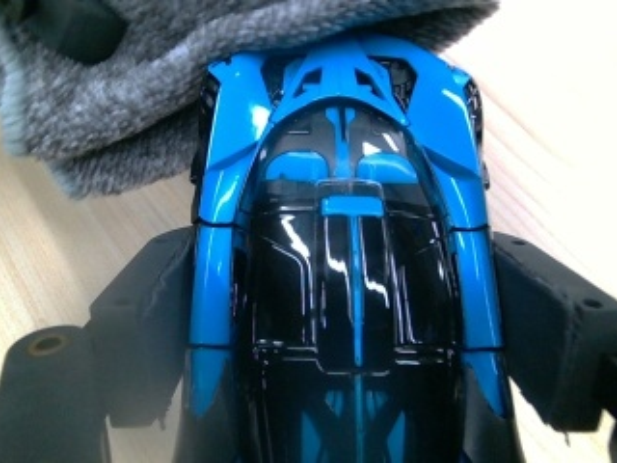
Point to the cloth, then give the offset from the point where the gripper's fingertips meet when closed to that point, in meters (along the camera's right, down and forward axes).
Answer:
(128, 87), offset (-0.051, -0.042, -0.009)

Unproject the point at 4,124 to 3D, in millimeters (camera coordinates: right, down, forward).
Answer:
(-78, -28, 105)

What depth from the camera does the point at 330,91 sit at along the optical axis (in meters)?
0.09

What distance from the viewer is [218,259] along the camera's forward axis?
0.07 meters

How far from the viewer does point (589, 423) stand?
6.7 centimetres

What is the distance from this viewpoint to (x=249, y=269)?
0.07 meters

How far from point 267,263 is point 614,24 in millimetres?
257

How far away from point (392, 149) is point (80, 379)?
0.214 feet

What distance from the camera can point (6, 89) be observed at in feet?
0.34

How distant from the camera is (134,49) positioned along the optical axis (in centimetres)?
10.3

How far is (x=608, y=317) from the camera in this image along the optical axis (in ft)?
0.20

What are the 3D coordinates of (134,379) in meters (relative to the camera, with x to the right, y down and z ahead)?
(-0.026, 0.022, 0.062)

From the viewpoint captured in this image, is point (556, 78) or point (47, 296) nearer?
point (47, 296)

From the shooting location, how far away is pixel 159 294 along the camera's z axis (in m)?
0.07

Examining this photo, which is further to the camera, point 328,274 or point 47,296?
point 47,296

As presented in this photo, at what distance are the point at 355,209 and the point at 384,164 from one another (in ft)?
0.04

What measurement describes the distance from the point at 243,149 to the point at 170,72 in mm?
38

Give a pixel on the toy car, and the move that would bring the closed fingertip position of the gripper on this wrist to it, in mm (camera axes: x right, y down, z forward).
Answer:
[351, 253], offset (2, -3, -40)

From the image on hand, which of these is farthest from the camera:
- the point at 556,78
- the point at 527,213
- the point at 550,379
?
the point at 556,78
